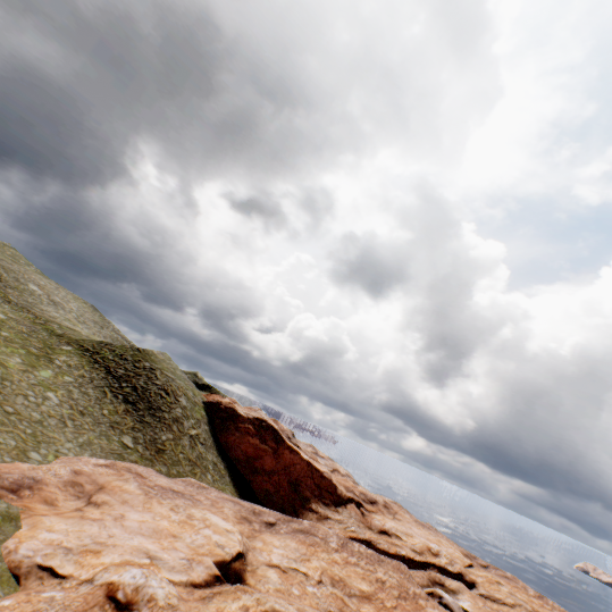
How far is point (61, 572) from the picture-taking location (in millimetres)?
17401

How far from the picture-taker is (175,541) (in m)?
22.7

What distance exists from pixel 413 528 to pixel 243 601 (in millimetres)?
48865

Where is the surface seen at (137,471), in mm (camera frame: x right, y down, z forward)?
(-13327, 13376, 29078)

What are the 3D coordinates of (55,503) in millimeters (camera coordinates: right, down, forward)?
(-15104, 12058, 22179)

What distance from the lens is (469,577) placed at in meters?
42.3

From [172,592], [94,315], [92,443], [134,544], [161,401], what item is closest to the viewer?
[172,592]

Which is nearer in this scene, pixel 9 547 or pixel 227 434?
pixel 9 547

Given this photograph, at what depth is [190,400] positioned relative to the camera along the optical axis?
4755cm

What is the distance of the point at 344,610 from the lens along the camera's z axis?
24997 mm

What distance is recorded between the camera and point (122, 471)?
91.6ft

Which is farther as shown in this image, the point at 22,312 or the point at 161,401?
the point at 22,312

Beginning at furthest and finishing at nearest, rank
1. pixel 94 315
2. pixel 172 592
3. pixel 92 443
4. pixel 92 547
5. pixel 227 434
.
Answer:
pixel 94 315 > pixel 227 434 > pixel 92 443 > pixel 92 547 > pixel 172 592

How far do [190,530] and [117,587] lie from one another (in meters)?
8.93

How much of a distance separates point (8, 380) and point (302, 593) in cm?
2856

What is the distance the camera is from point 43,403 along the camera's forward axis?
31.4 metres

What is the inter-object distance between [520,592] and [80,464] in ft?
226

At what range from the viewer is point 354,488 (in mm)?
57364

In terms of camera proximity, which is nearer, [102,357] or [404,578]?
[404,578]

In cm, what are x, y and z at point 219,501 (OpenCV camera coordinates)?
(-758, 1750, 3190)

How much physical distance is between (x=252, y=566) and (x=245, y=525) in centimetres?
546

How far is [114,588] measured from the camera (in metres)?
16.1

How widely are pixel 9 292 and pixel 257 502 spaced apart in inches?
1826
